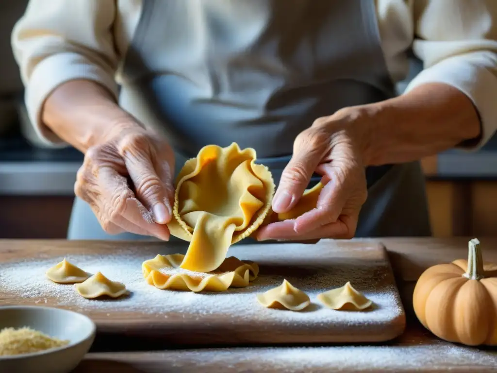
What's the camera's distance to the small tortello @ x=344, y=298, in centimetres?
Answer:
approximately 75.1 centimetres
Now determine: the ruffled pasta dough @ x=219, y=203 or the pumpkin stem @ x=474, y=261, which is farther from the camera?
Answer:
the ruffled pasta dough
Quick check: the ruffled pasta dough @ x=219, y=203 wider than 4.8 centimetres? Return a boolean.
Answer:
true
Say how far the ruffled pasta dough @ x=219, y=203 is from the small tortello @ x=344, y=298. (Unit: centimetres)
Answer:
approximately 16.8 centimetres
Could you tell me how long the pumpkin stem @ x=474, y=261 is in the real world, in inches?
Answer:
approximately 1.2 inches
